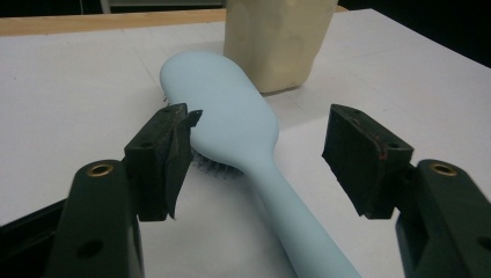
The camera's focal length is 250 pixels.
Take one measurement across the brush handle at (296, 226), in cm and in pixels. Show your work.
Actual size ≈ 2.2 cm
Edges: (280, 238), (311, 215)
Size in pixels = √((311 - 280)² + (238 - 215)²) = 39 px
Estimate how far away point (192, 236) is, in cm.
15.2
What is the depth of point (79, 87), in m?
0.23
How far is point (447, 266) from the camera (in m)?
0.05
